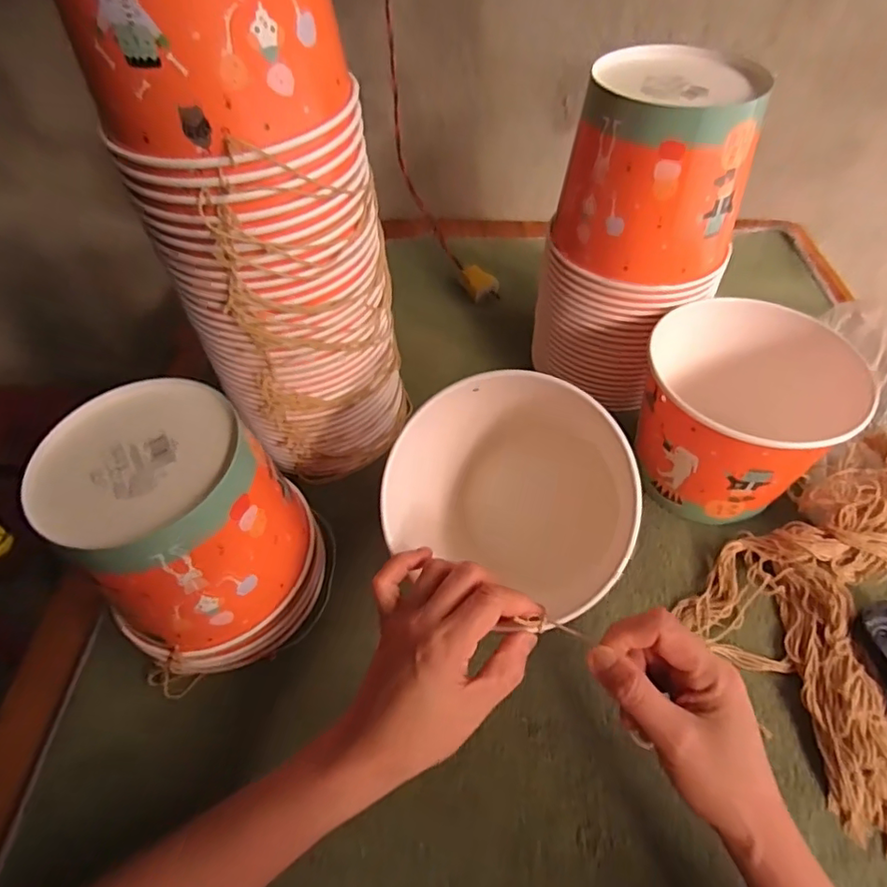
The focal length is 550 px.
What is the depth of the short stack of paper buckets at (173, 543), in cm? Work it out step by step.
Edges: (79, 406), (285, 642)
Actual span ≈ 23.4 cm
Span in the image = √((285 - 79)² + (642 - 406)²) = 313 px
Distance from the camera = focal length · actual span / span in the image = 550 · 23.4 / 313 = 41.1 cm
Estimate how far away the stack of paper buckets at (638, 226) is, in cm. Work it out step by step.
Edges: (690, 46), (597, 401)
Actual span ≈ 33.9 cm
Span in the image = √((690 - 597)² + (401 - 46)²) = 367 px
Distance from the camera = focal length · actual span / span in the image = 550 · 33.9 / 367 = 50.8 cm
